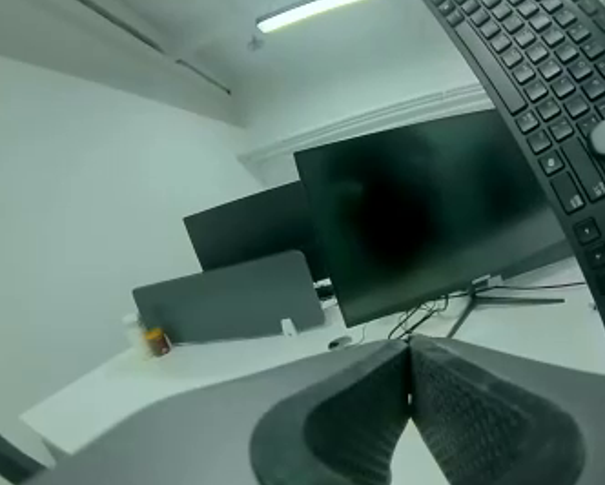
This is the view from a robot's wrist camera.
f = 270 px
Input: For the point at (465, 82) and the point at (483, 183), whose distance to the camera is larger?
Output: The point at (465, 82) is farther.
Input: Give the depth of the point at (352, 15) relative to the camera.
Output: Roughly 103.9 in from the viewpoint.
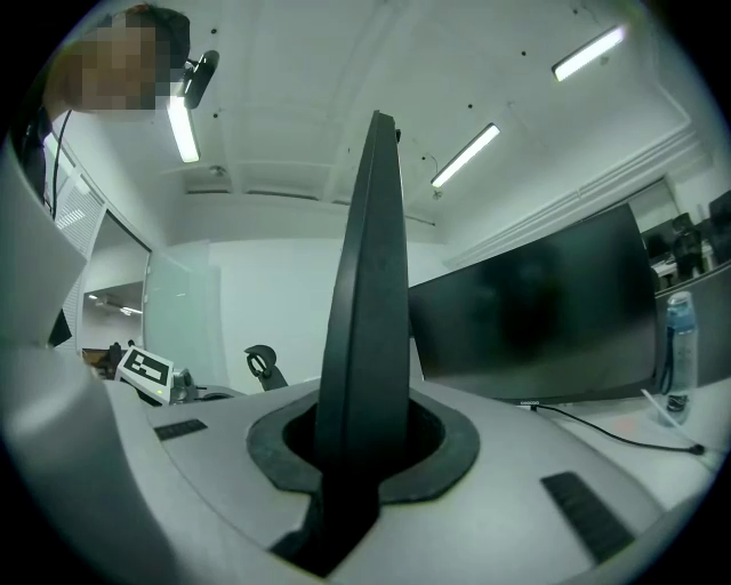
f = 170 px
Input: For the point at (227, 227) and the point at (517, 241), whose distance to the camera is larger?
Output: The point at (517, 241) is farther.
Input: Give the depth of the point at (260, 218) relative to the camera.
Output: Roughly 88.4 in from the viewpoint.
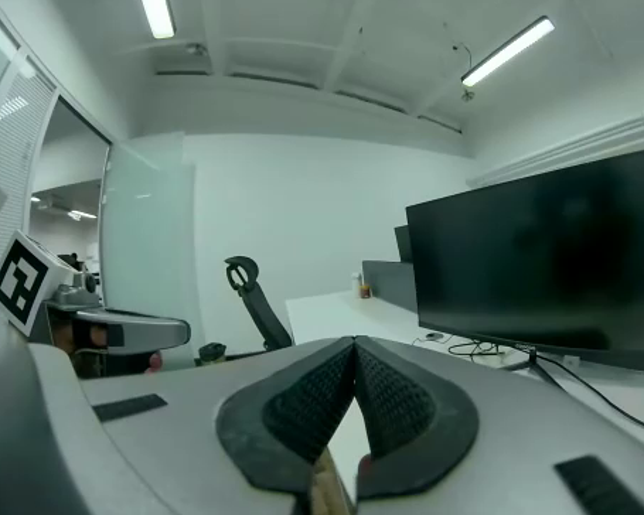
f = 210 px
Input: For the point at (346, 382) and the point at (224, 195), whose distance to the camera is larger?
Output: The point at (224, 195) is farther.
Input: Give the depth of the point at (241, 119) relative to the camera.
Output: Roughly 86.7 in from the viewpoint.
